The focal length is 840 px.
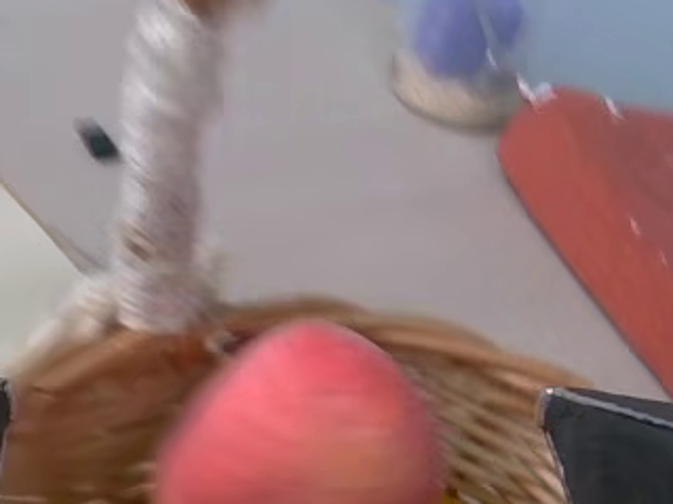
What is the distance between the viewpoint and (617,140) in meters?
0.50

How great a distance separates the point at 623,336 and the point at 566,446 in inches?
13.30

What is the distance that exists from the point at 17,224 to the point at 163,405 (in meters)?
0.21

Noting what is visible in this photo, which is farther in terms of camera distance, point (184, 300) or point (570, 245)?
point (570, 245)

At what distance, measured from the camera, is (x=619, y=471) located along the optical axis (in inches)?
3.54

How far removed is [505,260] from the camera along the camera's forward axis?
1.486 feet

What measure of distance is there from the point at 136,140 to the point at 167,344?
5.6 centimetres

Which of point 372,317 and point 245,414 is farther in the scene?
point 372,317

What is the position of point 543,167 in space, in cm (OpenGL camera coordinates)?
(11.3, 4.6, -49.0)

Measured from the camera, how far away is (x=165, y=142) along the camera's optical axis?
162 mm

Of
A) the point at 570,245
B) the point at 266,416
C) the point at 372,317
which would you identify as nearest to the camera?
the point at 266,416

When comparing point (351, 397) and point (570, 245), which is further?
point (570, 245)

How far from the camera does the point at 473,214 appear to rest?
484 mm

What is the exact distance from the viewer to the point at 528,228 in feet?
1.59

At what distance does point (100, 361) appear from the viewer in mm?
188

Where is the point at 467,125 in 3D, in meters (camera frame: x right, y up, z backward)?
(0.082, 0.081, -0.564)

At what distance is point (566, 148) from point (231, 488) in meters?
0.36

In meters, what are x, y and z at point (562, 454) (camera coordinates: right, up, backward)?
(0.027, -0.024, -0.103)

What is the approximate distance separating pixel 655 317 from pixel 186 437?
29.1 cm

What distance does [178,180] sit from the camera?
169mm

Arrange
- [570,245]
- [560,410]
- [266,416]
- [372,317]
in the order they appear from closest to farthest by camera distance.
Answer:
[560,410], [266,416], [372,317], [570,245]

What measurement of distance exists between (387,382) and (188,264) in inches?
2.02

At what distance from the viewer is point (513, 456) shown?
229 millimetres
